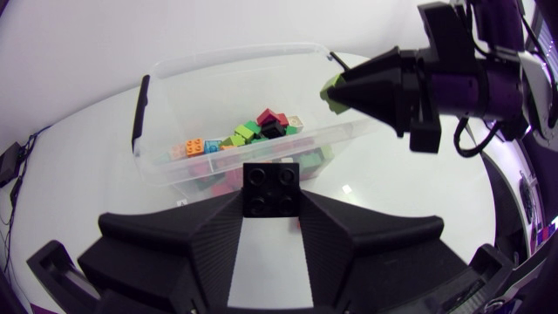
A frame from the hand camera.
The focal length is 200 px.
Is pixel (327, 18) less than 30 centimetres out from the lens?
No.

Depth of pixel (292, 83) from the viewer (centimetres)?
Roughly 33.9 centimetres.

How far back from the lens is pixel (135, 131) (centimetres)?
Roughly 15.7 centimetres.

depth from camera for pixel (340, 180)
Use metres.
Roughly 0.356 metres.

